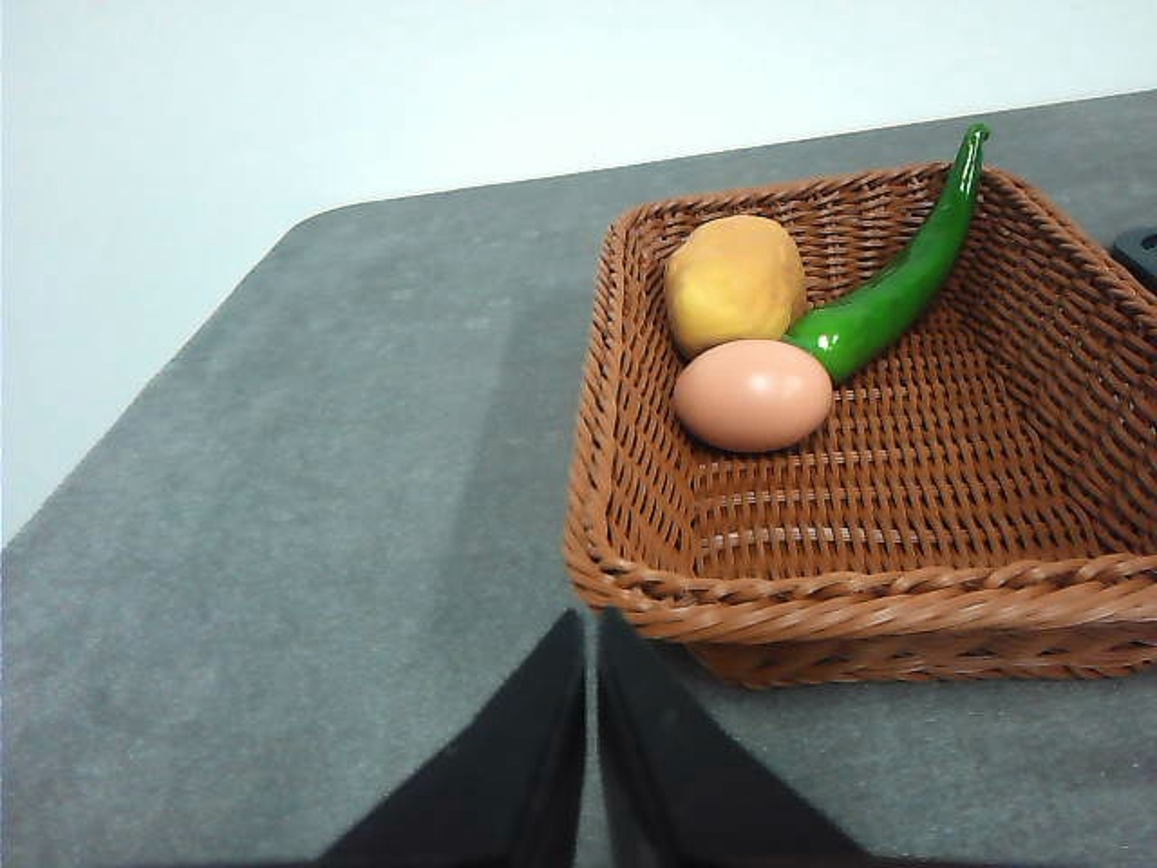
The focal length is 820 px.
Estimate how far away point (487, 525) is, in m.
0.33
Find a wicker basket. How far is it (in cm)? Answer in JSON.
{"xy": [962, 528], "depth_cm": 27.8}
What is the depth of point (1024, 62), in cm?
65.8
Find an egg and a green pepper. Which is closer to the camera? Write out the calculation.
Egg: pixel (749, 396), depth ≈ 30.3 cm
Green pepper: pixel (845, 333), depth ≈ 34.1 cm
Comparison: 30.3 < 34.1
Closer: egg
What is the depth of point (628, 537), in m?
0.24
